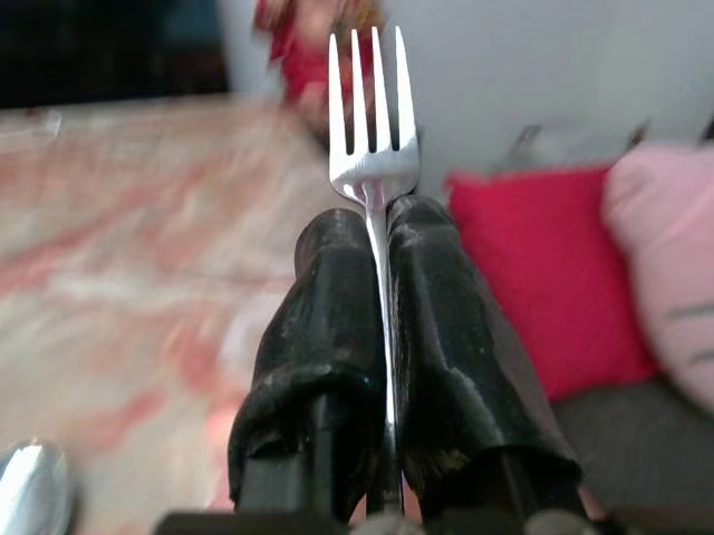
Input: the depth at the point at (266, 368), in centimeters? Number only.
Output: 6.9
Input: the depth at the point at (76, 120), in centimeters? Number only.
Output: 78.7
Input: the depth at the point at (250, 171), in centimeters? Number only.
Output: 55.0
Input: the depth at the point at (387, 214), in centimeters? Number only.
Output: 9.8
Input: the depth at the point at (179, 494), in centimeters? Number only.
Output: 19.7
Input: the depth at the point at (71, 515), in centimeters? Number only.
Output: 18.7
